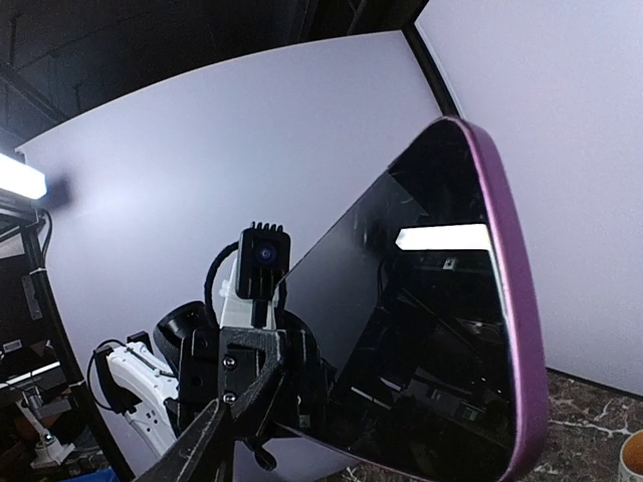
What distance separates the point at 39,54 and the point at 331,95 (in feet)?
5.862

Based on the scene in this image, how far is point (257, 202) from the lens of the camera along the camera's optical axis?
683 millimetres

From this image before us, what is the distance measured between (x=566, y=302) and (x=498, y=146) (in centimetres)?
37.8

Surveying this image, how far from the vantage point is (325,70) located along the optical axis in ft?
2.411

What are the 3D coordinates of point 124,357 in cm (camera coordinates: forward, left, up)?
(40.9, 25.9, -16.0)

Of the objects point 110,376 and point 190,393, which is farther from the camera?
point 110,376

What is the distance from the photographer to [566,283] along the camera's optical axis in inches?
23.08

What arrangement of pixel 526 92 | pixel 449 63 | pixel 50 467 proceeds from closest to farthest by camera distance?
pixel 526 92 → pixel 449 63 → pixel 50 467

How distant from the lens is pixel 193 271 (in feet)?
2.129

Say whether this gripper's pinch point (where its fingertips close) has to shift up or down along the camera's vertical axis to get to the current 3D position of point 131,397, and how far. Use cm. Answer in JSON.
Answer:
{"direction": "down", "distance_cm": 18.1}

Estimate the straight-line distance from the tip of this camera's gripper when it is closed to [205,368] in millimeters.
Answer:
125

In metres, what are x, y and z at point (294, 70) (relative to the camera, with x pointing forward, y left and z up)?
(0.722, 0.039, 0.391)

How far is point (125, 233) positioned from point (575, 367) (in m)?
1.021

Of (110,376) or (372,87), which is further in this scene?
(372,87)

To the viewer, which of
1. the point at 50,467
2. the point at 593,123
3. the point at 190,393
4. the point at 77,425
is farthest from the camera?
the point at 77,425

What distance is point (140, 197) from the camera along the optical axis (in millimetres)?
639

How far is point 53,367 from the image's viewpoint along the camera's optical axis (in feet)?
2.148

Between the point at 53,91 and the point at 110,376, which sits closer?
the point at 110,376

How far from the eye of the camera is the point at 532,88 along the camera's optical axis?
0.518 m

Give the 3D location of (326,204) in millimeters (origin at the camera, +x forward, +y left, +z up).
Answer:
(709, -29, 77)

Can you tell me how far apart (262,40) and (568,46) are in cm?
204.1

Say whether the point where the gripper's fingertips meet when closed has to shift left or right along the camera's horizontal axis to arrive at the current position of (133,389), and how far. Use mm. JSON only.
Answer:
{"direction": "left", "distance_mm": 246}

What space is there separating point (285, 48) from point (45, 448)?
4.944 ft

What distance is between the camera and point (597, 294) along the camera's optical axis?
0.505 metres

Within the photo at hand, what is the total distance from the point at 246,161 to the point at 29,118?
6.147 feet

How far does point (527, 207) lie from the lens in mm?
648

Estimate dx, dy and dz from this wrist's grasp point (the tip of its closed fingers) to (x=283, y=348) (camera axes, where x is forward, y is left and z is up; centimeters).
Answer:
(4.9, 1.2, 0.6)
